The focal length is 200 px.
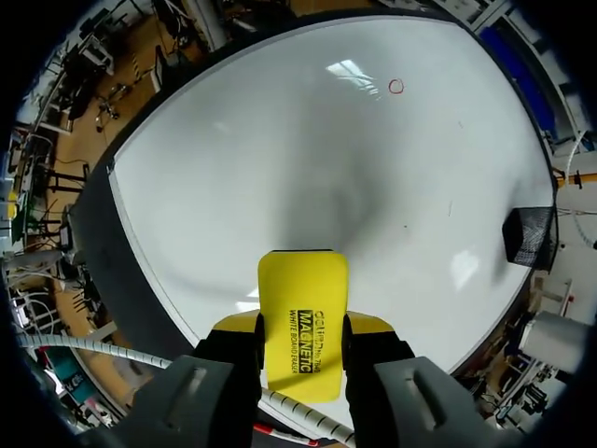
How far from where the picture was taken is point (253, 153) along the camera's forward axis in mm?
177

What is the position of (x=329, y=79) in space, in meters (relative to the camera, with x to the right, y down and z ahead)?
(0.030, -0.168, 0.175)

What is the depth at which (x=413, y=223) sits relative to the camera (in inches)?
7.19

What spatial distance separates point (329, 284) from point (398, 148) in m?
0.167

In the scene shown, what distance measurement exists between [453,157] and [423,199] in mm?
81

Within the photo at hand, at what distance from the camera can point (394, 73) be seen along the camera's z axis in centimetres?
17.4

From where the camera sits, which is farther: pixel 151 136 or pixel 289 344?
pixel 151 136

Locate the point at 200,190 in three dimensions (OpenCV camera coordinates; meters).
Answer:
(-0.105, -0.038, 0.177)

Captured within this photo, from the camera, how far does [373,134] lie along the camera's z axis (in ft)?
0.585

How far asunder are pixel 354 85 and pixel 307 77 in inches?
2.15

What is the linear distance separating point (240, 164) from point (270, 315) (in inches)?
5.66

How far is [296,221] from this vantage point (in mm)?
180

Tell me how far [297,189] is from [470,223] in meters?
0.222

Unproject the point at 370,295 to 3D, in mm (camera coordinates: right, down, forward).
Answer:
(69, 68, 185)

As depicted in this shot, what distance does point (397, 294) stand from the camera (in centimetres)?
18.5

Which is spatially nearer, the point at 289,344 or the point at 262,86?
the point at 289,344

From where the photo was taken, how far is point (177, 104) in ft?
0.565

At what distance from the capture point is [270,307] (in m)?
0.091

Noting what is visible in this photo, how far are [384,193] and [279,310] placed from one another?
0.489ft

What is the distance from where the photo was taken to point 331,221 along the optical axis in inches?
7.13

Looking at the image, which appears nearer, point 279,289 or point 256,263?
point 279,289
